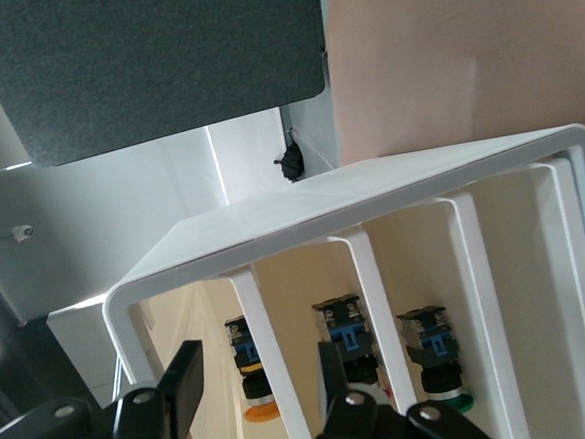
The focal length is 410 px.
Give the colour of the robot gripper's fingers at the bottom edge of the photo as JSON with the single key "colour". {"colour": "black"}
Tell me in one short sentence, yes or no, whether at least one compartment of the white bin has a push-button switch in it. Yes, there are push-button switches in the bin's compartments.
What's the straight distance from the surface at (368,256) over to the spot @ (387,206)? 3.0 centimetres
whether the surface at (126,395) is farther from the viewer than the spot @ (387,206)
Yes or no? no
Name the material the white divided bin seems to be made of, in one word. Plastic
